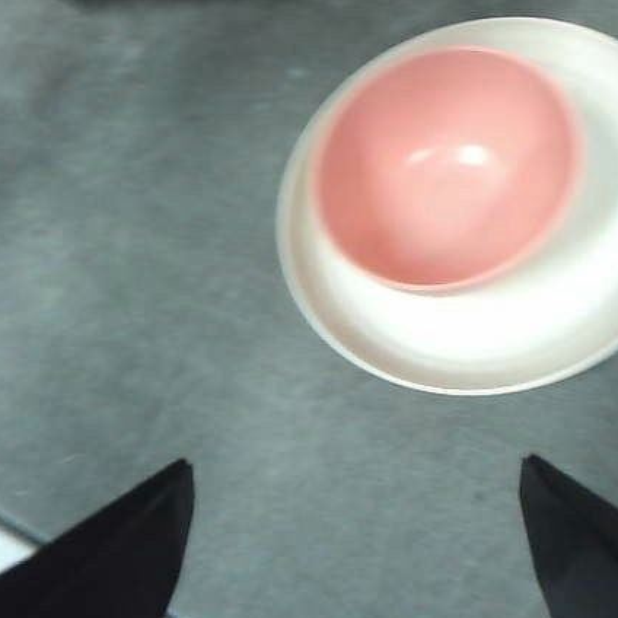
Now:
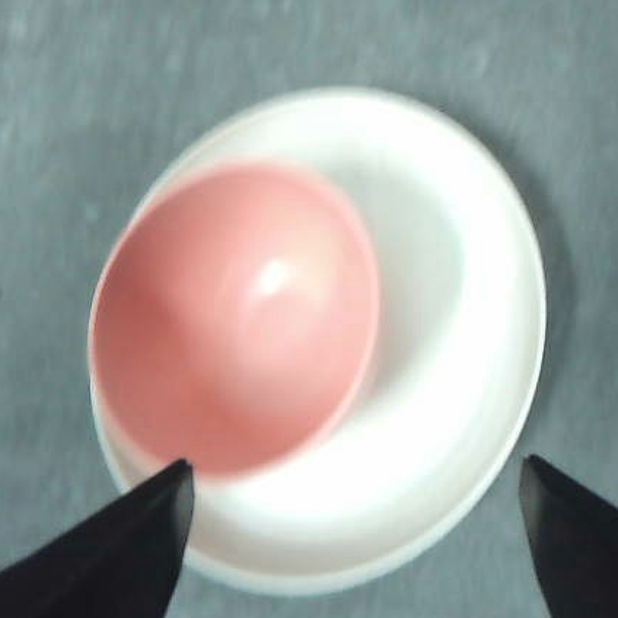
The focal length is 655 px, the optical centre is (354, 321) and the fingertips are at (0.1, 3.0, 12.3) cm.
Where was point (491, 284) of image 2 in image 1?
out of view
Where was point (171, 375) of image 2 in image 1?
[360, 208]
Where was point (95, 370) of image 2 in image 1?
[316, 181]
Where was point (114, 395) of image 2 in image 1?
[324, 204]
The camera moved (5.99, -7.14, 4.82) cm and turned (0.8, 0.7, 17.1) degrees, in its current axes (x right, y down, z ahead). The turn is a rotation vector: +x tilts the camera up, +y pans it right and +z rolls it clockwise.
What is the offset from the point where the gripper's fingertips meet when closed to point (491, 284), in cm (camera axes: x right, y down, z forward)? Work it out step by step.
In image 1: out of view, so can't triangulate
Depth ≈ 26.2 cm
Right of the camera = (x − centre x) × depth / focal length = (491 − 354) × 26.2 / 655 = 5.5 cm
Down from the camera = (y − centre y) × depth / focal length = (284 − 321) × 26.2 / 655 = -1.5 cm
From the fingertips = (right, down, depth) − fingertips = (5.5, -1.5, 26.2) − (0.1, 3.0, 12.3) = (5.4, -4.5, 13.9) cm
Would closing now pinch that exact spot? no
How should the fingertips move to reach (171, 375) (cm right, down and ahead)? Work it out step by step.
In image 1: (360, 208)
Lens distortion: small
Corrected for the turn = (360, 208) rotated by (-0.8, -0.7, -17.1) degrees = (320, 222)
Disparity in y = 222 − 375 = -153 px
Pixels from centre = 222 − 321 = -99 px
Depth = (focal length × move down − pixels from centre × move ahead) / disparity = (655 × (-7.14) − (-99) × 4.82) / (-153) = (-4676.7 − (-477.18)) / (-153) = -4199.52 / (-153) = 27.4 cm
Right of the camera = (x − centre x) × depth / focal length = (171 − 354) × 27.4 / 655 = -7.7 cm
Down from the camera = (y − centre y) × depth / focal length = (375 − 321) × 27.4 / 655 = 2.3 cm
From the fingertips = (right, down, depth) − fingertips = (-7.7, 2.3, 27.4) − (0.1, 3.0, 12.3) = (-7.8, -0.7, 15.1) cm
Would closing now pinch that exact spot? no
